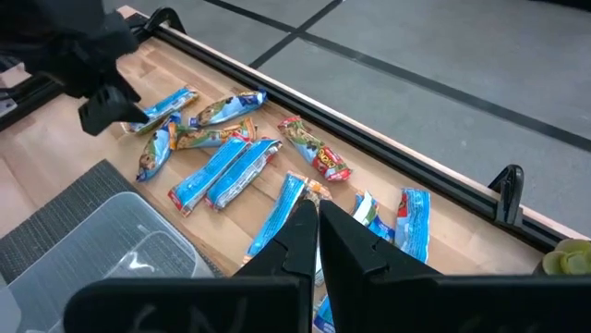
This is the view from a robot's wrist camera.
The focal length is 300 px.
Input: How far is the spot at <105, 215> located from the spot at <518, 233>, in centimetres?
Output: My estimate is 44.8 centimetres.
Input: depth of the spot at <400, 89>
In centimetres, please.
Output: The depth is 165.9 centimetres.
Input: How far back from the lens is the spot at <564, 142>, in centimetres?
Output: About 134.2 centimetres from the camera.
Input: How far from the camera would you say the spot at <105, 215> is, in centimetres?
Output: Maybe 32.2 centimetres.
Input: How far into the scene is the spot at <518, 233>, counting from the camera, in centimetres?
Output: Somewhere near 32.3 centimetres.
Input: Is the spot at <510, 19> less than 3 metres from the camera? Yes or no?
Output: Yes
